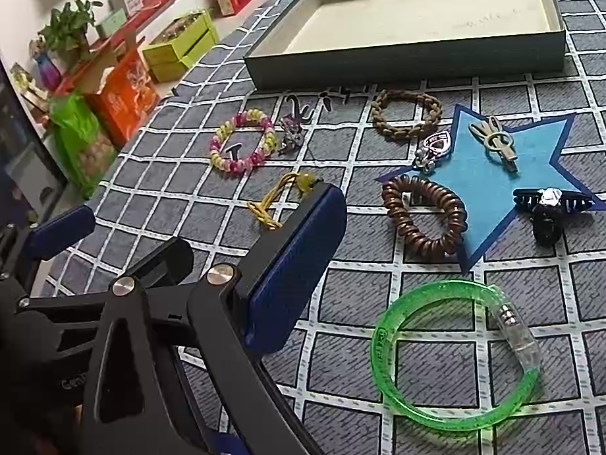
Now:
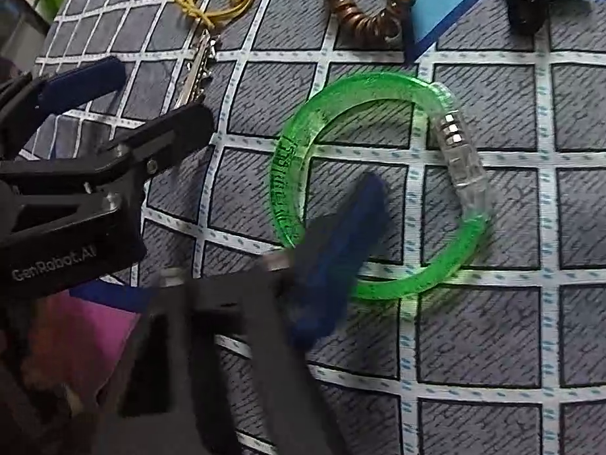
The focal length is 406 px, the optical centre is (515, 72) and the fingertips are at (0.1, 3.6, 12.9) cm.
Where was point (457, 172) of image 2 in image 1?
[514, 343]
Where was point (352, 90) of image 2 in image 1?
[426, 294]
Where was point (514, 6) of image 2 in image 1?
[538, 226]
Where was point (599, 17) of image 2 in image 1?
[600, 224]
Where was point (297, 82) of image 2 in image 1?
[376, 286]
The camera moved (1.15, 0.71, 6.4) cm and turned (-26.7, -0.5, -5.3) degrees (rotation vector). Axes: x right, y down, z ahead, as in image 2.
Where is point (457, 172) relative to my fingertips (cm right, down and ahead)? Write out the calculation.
Match in image 1: (514, 343)
Lens distortion: too large to triangulate
Depth: about 11.7 cm
Right of the camera = (x - centre x) * depth / focal length = (457 - 515) * 11.7 / 406 = -1.7 cm
Down from the camera = (y - centre y) * depth / focal length = (172 - 72) * 11.7 / 406 = 2.9 cm
From the fingertips = (right, down, depth) - fingertips = (-1.7, 2.9, 11.7) - (0.1, 3.6, 12.9) = (-1.8, -0.7, -1.2) cm
Is that point where the fingertips would close? yes
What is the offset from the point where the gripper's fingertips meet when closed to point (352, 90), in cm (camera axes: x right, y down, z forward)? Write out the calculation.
Match in image 1: (426, 294)
Lens distortion: large, but it mostly cancels out here
Corrected for the turn = (426, 294) rotated by (26.7, 0.5, 5.3) degrees = (431, 78)
Shift in x = 431 - 352 = 79 px
Pixels from centre = 431 - 515 = -84 px
Depth = (focal length * move right - pixels from centre * move ahead) / shift = (406 * 1.15 - (-84) * 6.4) / 79 = (466.9 - (-537.6)) / 79 = 1004.5 / 79 = 12.7 cm
Right of the camera: about -5.4 cm
Down from the camera: about 0.6 cm
From the fingertips = (right, down, depth) - fingertips = (-5.4, 0.6, 12.7) - (0.1, 3.6, 12.9) = (-5.5, -3.0, -0.2) cm
Is that point where the fingertips would close? no
